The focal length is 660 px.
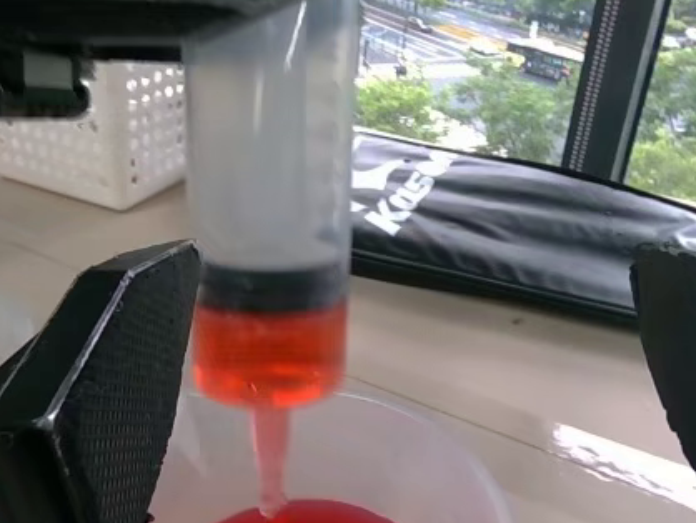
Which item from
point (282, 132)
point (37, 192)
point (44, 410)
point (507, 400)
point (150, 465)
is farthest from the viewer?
point (37, 192)

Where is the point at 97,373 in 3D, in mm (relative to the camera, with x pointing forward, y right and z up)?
(67, -26, -11)

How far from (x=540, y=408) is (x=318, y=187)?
0.21 meters

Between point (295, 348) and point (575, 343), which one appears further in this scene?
point (575, 343)

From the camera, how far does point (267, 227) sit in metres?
0.13

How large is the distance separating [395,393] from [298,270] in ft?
0.65

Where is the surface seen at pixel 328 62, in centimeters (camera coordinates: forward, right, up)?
(12.4, -0.4, 3.8)

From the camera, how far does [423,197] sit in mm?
436

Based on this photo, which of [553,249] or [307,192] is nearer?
[307,192]

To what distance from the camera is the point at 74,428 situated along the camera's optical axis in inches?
2.45

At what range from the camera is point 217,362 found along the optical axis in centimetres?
14.3

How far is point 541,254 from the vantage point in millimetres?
396

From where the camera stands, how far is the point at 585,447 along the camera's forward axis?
28.6 cm

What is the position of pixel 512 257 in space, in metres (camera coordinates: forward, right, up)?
(0.394, 0.098, 0.003)

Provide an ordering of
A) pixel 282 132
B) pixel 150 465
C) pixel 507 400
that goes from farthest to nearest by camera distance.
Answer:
pixel 507 400
pixel 282 132
pixel 150 465

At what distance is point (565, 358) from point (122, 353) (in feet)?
0.99

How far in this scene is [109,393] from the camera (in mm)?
70

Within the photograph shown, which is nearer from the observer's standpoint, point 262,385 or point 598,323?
point 262,385

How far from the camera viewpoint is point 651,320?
0.09 metres

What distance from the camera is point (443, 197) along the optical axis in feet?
1.43

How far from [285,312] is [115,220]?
1.180 ft
